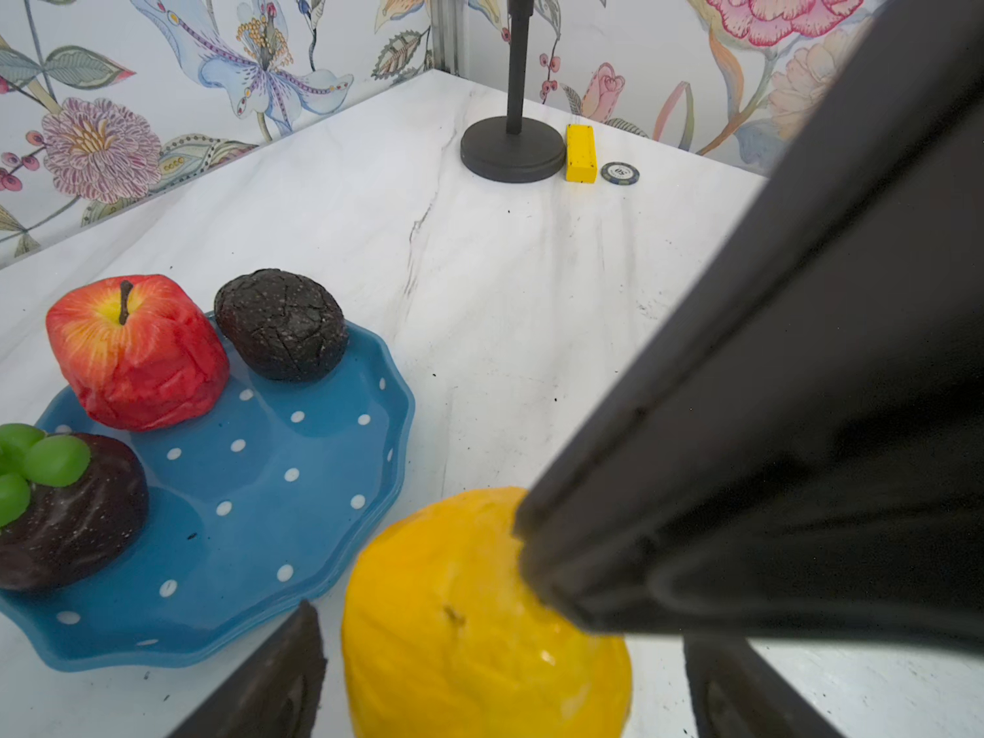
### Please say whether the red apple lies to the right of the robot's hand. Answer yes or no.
no

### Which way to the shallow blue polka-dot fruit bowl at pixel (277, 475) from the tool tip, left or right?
left

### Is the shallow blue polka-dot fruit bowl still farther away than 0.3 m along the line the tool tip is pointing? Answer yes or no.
no

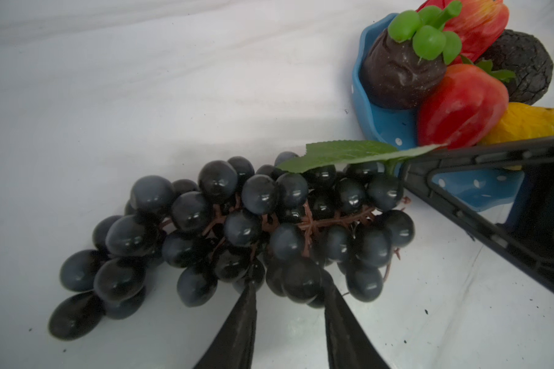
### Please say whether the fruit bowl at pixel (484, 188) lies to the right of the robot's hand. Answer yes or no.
yes

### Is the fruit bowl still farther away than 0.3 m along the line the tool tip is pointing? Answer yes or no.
no

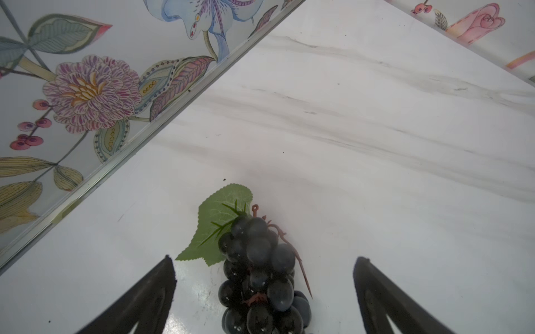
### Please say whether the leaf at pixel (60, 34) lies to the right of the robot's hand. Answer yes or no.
no

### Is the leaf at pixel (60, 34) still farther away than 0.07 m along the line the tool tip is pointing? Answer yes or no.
yes

